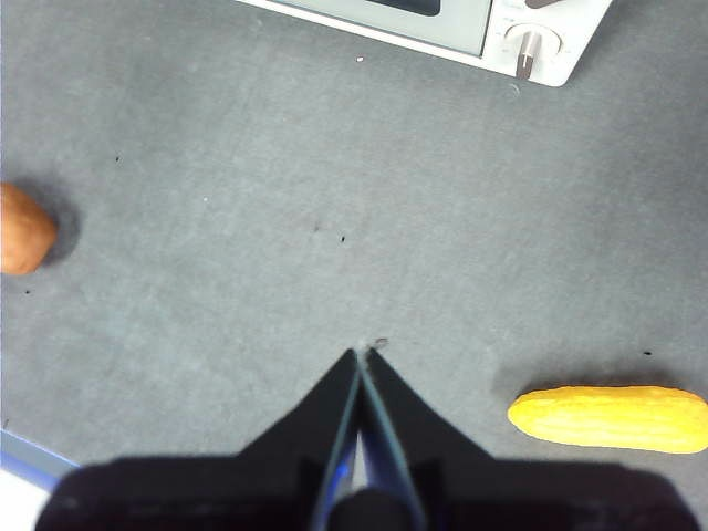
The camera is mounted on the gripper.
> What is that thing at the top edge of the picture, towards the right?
It looks like part of a toy or small oven, with a light-coloured front and a silver knob.
> At what distance from the camera does the surface at [578, 173] appear?
39.7 cm
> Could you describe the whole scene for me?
The camera looks down past a dark gripper at a speckled grey surface that is mostly empty. A long yellow object resembling an ear of corn lies at the lower right, and a rounded orange-brown object is cut off by the left edge. Part of a pale appliance with a knob shows at the top, and something white and blue peeks in at the bottom left corner.
> Which is farther from the spot the photo was taken from, the surface at [615, 76] or the oven at [520, 38]?
the surface at [615, 76]
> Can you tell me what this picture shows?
A gripper is pointed at a grey surface holding a yellow corn-like item, a rounded orange-brown object and part of a small oven-like appliance.
